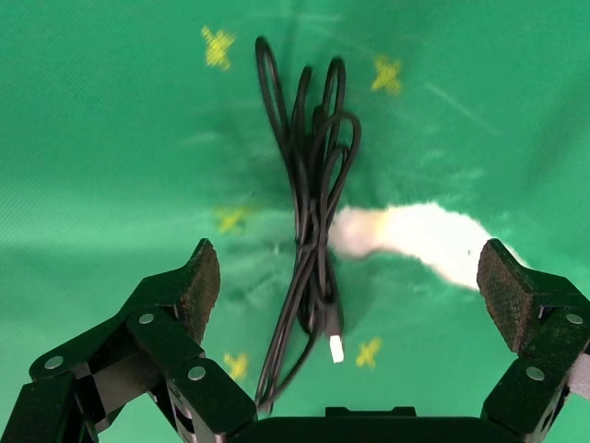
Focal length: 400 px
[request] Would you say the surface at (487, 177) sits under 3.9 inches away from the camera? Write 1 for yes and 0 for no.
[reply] 0
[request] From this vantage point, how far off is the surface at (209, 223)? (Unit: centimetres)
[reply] 18.1
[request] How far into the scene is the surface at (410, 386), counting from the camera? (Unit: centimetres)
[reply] 19.6
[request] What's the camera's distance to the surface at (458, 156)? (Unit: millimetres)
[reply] 169
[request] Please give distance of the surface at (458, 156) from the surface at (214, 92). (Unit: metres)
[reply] 0.107
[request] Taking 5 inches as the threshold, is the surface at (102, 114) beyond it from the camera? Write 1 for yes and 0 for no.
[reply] 1
